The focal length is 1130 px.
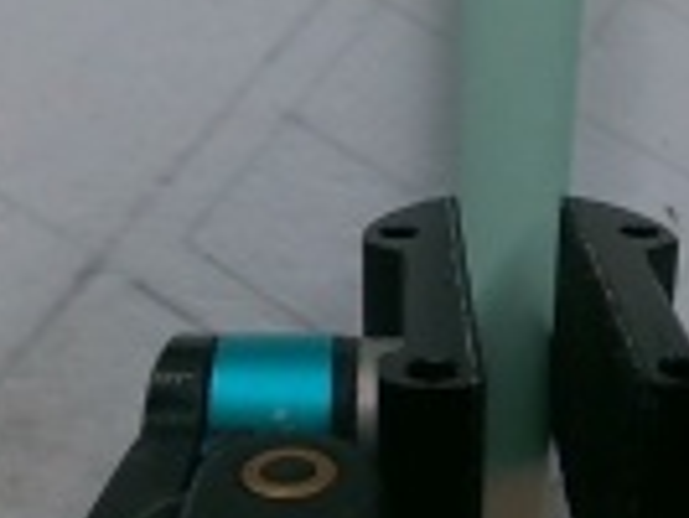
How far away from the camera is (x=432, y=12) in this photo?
13.4cm

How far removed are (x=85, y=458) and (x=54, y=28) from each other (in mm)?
53

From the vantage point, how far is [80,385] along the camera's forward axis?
4.65 inches

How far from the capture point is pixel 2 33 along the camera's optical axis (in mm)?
137

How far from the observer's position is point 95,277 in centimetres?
12.3

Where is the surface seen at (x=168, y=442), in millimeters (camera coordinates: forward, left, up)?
(81, 12, -13)

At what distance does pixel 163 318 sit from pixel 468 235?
0.037 m

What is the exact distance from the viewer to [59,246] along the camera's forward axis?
0.125 meters

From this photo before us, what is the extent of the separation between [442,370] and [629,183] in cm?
5.5

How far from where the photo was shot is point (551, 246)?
0.100 metres

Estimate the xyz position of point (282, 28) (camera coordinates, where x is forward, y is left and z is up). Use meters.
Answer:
(0.136, 0.007, 0.028)

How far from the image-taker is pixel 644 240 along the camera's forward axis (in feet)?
0.307

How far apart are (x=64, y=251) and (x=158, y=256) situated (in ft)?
0.034

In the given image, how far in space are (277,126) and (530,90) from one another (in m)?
0.033

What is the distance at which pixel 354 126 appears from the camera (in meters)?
0.130

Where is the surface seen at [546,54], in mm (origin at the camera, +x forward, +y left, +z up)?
(114, -21, 21)

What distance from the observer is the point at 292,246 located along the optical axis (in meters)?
0.124
